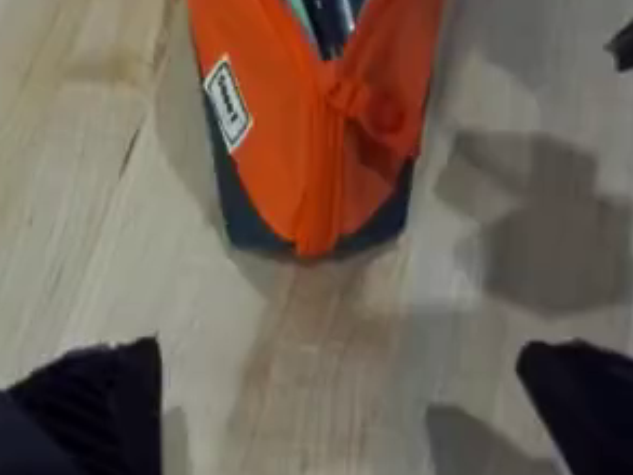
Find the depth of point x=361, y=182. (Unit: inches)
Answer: 12.2 inches.
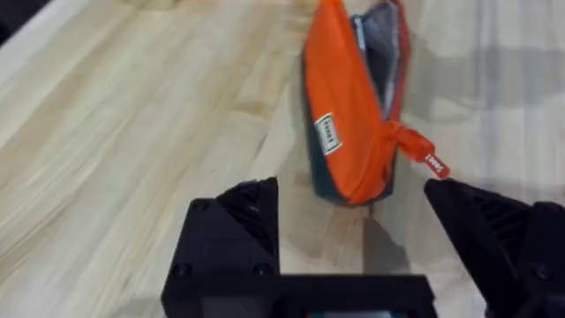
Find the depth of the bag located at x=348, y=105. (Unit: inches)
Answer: 10.6 inches.
